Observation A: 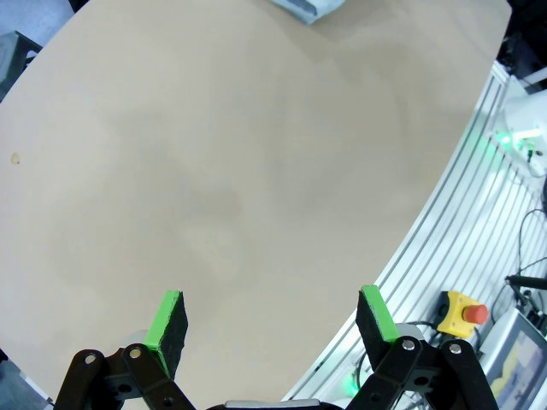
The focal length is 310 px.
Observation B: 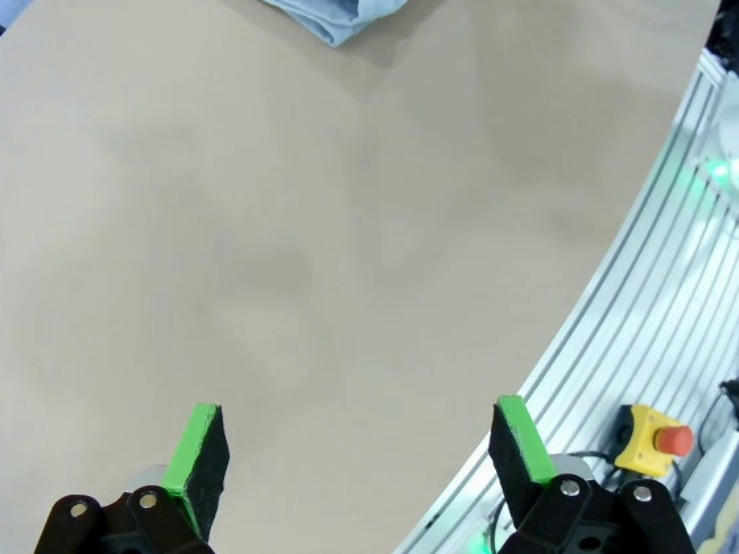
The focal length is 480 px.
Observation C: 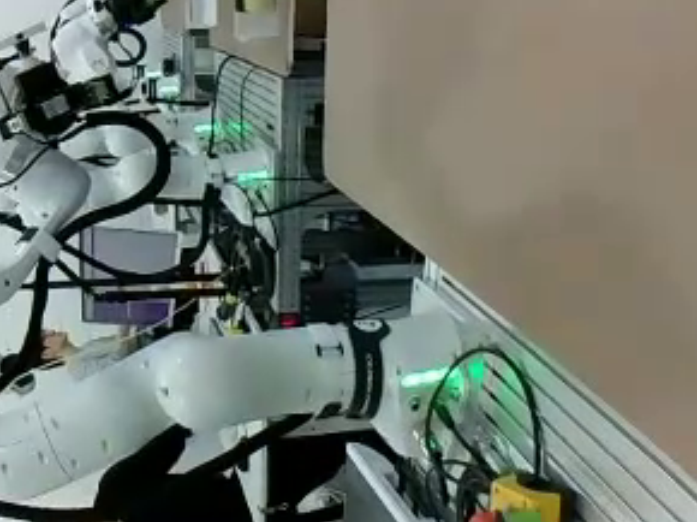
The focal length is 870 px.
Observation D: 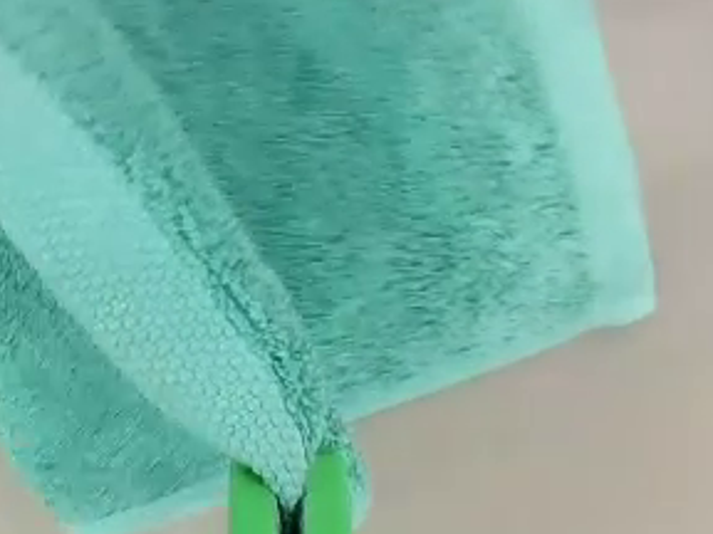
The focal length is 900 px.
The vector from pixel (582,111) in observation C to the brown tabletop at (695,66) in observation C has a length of 12.7 centimetres.
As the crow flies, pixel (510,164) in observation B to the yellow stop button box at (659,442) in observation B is 37.4 centimetres.
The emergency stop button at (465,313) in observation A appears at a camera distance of 47.2 centimetres.
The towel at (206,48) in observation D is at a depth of 20.4 centimetres.
